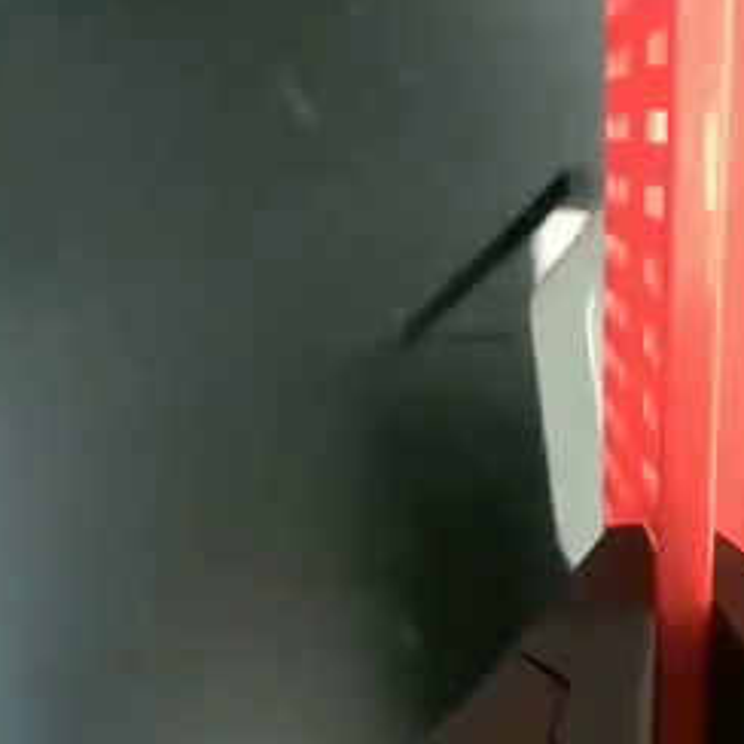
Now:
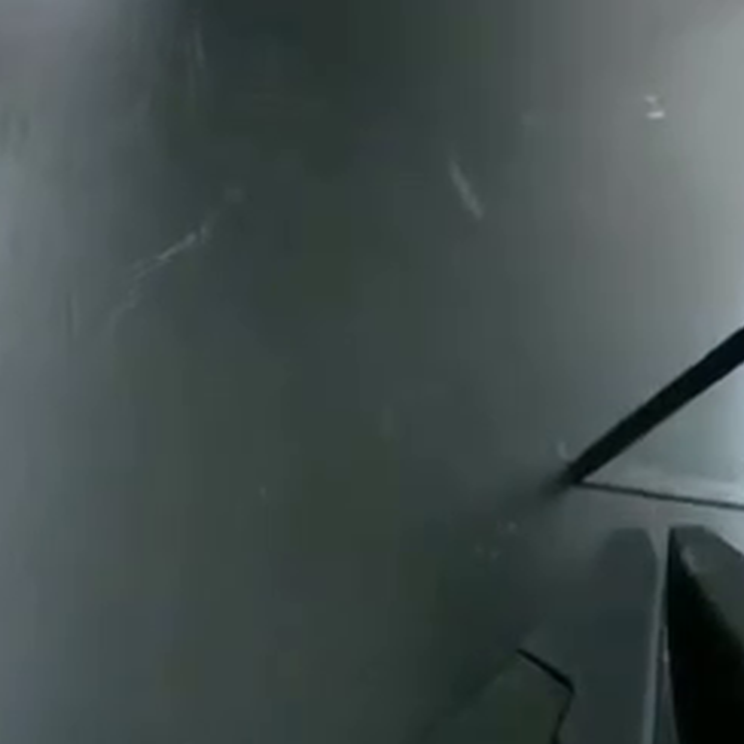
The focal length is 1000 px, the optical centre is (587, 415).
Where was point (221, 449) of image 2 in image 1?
[131, 359]
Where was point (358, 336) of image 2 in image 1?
[225, 248]
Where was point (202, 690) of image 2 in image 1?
[149, 535]
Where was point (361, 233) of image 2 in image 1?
[215, 155]
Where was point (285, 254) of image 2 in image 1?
[154, 188]
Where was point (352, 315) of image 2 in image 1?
[217, 231]
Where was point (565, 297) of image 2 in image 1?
[398, 179]
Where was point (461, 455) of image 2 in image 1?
[321, 332]
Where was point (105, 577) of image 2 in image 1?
[64, 467]
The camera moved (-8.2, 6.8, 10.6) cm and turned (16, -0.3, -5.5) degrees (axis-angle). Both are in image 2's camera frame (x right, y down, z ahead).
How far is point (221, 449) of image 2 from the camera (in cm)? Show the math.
Same point in image 1: (131, 359)
Lens distortion: small
Without the rotation = (131, 359) rotated by (-16, 0.3, 5.5) degrees = (123, 597)
Parallax in y = 597 - 449 = 148 px
Pixels from centre = 597 - 415 = 182 px
Depth = (focal length × move down - pixels from centre × move ahead) / parallax = (1000 × 6.8 - 182 × 10.6) / 148 = (6800 - 1929.2) / 148 = 4870.8 / 148 = 32.9 cm
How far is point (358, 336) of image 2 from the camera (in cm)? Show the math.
Same point in image 1: (225, 248)
Lens distortion: small
Without the rotation = (225, 248) rotated by (-16, 0.3, 5.5) degrees = (239, 496)
Parallax in y = 496 - 336 = 160 px
Pixels from centre = 496 - 415 = 81 px
Depth = (focal length × move down - pixels from centre × move ahead) / parallax = (1000 × 6.8 - 81 × 10.6) / 160 = (6800 - 858.6) / 160 = 5941.4 / 160 = 37.1 cm
